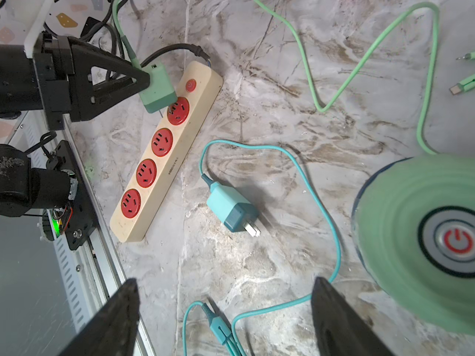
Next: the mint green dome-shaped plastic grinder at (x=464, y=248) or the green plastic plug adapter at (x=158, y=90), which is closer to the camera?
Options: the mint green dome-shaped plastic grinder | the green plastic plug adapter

the mint green dome-shaped plastic grinder

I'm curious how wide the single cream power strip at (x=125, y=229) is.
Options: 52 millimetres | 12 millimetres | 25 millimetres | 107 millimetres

52 millimetres

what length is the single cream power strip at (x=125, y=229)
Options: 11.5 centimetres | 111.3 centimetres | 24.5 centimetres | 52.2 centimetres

24.5 centimetres

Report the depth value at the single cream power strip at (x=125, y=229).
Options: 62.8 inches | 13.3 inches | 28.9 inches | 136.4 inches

13.3 inches

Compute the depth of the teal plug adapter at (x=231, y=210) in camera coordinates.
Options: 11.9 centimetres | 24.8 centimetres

24.8 centimetres

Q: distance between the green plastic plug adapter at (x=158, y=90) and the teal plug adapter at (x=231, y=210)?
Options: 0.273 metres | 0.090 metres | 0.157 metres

0.157 metres

